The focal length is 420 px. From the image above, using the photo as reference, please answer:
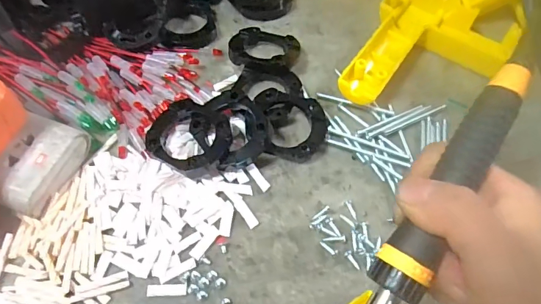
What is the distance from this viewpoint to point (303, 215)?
0.921 ft

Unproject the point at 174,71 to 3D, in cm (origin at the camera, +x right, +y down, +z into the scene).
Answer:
(-7.6, -6.4, 33.2)

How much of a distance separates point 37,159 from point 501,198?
261 mm

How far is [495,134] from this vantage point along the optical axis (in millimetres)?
180

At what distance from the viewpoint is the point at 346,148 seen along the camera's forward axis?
31.0 cm

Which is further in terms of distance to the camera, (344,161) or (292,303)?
(344,161)

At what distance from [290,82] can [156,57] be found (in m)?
0.110

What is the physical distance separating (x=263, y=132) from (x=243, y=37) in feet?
0.373

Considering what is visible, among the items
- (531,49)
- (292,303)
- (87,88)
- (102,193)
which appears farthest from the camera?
(531,49)

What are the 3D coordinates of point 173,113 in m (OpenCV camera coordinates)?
(-0.069, -0.027, 0.296)

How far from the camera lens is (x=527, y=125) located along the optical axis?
330 millimetres

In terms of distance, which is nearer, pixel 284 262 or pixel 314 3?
pixel 284 262

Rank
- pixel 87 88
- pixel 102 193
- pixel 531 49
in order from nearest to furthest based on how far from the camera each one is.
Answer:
pixel 102 193 → pixel 87 88 → pixel 531 49

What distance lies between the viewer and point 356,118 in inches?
12.79

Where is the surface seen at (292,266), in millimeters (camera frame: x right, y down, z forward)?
(14, 72, 262)

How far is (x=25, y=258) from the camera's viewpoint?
0.821 ft

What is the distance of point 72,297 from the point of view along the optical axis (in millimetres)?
241

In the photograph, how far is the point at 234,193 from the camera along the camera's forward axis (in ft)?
0.934

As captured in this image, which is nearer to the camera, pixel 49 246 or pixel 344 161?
pixel 49 246

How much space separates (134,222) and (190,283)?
0.055 meters

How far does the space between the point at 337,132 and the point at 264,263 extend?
0.373 feet

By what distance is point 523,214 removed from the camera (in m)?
0.176

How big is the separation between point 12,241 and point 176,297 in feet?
0.349
